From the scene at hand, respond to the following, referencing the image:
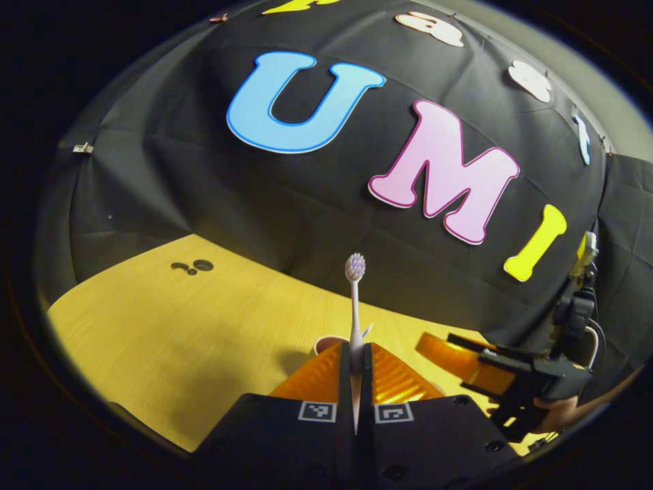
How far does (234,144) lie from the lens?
16.68 inches

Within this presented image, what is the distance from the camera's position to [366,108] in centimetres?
37.6

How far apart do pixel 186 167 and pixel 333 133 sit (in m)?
0.380

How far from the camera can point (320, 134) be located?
40.5 centimetres

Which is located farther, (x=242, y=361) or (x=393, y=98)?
(x=393, y=98)

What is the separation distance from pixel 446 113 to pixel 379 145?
0.196 metres

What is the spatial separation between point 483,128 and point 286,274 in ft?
2.253

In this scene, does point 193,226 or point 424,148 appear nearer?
point 424,148

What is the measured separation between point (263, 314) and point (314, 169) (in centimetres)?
35.9

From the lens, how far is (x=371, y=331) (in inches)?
19.18

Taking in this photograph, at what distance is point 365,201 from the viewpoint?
18.55 inches

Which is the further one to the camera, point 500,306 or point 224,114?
point 500,306

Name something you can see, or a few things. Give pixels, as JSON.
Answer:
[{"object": "toothpaste tube", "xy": [366, 331]}, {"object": "toothbrush", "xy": [354, 299]}, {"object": "cup", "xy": [327, 344]}]

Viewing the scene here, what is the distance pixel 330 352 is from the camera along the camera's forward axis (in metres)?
0.120

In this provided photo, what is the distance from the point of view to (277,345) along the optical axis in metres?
0.338

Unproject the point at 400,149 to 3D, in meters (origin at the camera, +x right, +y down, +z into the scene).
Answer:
(0.152, -0.237, 0.410)

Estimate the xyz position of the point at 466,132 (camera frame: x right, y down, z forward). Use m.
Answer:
(0.317, -0.311, 0.370)

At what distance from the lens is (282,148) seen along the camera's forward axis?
1.383 ft
